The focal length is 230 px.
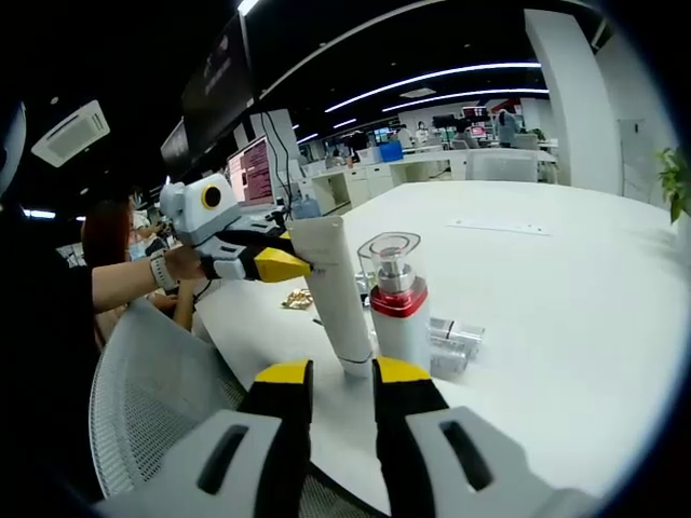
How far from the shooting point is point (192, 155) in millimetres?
750

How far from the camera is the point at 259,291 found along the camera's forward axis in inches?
19.63

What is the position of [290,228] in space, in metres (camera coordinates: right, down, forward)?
(-0.043, -0.025, 0.184)

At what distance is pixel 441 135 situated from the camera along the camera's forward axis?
430.6cm

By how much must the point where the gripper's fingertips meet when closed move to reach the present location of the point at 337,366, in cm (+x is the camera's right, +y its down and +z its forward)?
(-1.8, 8.0, 13.5)

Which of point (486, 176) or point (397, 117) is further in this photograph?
point (397, 117)

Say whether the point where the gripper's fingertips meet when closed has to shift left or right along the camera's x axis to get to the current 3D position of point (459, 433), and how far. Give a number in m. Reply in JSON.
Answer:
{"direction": "right", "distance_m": 0.022}

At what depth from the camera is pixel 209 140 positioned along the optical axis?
607 millimetres

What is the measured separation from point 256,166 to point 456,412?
76.3 cm

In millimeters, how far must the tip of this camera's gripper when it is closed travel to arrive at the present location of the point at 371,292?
48

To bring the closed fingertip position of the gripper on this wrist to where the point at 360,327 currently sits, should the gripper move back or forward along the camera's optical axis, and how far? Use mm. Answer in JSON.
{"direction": "forward", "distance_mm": 76}

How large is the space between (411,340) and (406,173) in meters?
3.04

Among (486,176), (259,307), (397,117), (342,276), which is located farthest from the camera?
(397,117)

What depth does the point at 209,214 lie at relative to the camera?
21.2 cm

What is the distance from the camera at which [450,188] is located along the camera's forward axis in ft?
2.87

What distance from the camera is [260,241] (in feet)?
0.78

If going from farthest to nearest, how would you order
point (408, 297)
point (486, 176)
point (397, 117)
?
point (397, 117), point (486, 176), point (408, 297)

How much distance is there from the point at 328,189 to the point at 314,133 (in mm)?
2557

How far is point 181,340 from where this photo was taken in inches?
10.97

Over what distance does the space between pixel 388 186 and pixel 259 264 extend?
2.72 metres

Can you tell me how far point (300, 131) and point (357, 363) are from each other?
6.12m

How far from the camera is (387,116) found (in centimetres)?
494.4

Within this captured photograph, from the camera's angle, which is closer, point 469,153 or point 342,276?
point 342,276

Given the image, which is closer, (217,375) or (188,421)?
(188,421)

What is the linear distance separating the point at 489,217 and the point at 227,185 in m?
0.61

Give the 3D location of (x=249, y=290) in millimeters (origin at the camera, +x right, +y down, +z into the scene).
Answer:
(-226, 79, 518)

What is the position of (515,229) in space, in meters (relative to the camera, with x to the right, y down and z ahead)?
(0.413, -0.070, 0.426)
